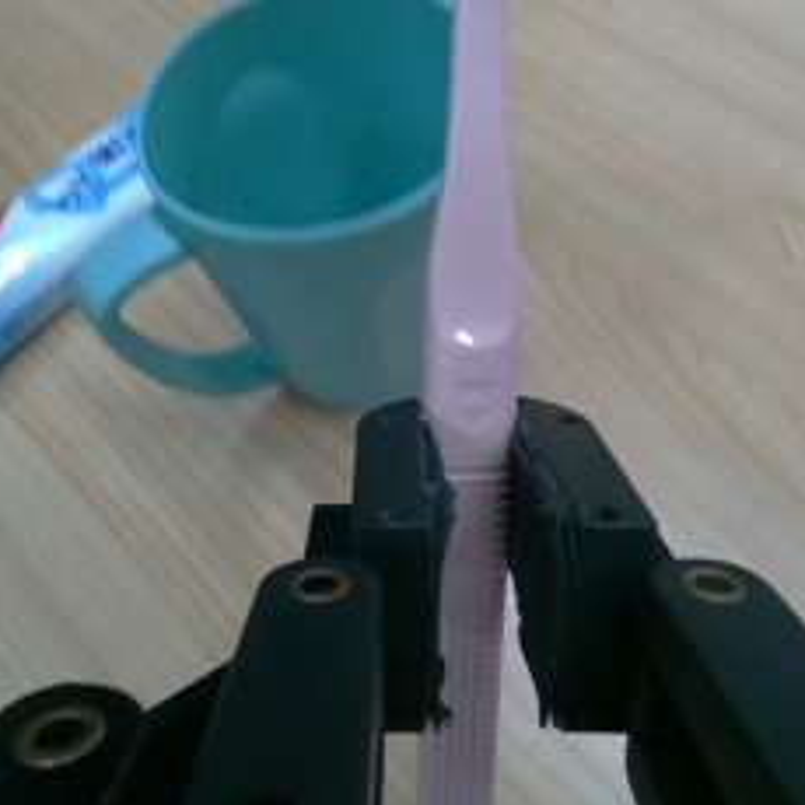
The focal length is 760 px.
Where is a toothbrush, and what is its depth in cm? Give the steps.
Pixel: (470, 306)
Edges: (428, 419), (512, 420)
Size in pixels = √((512 - 428)² + (420 - 419)²) = 84 px
Real size ≈ 1.0 cm
Depth = focal length · real size / size in pixels = 760 · 1.0 / 84 = 9.0 cm
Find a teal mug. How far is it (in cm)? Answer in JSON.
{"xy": [295, 96], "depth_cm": 22.0}
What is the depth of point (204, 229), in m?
0.162
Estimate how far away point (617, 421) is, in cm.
24.2
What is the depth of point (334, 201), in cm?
25.2
